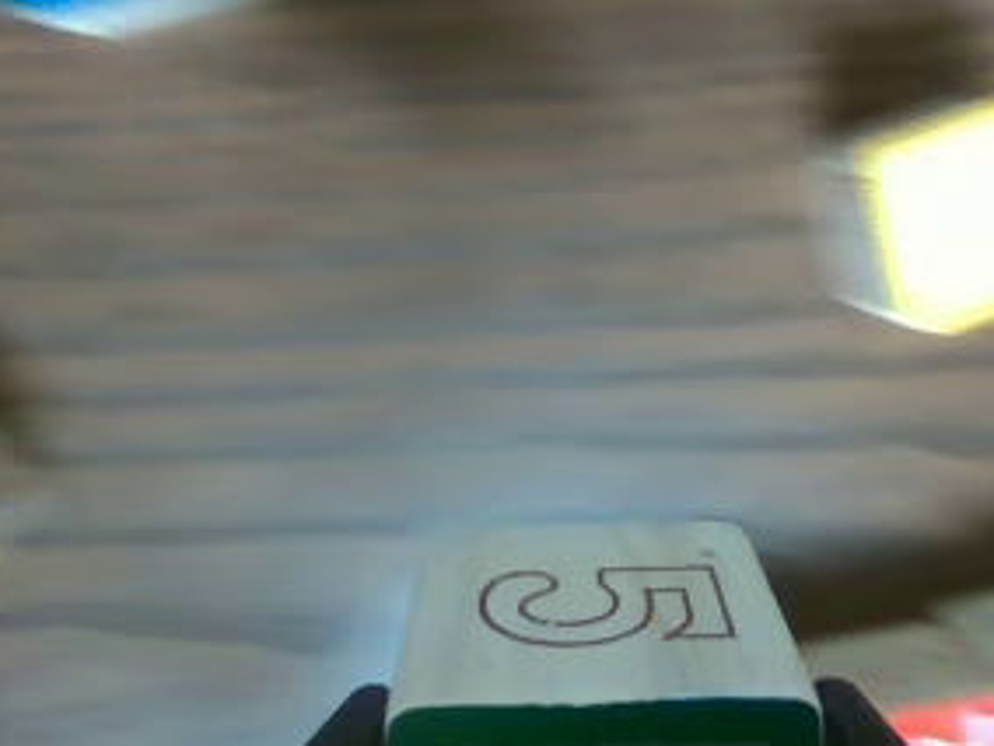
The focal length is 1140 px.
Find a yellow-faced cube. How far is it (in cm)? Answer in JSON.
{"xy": [960, 201], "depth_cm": 17.4}
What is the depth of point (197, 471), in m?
0.195
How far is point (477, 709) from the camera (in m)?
0.076
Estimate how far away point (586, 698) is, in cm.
7.7
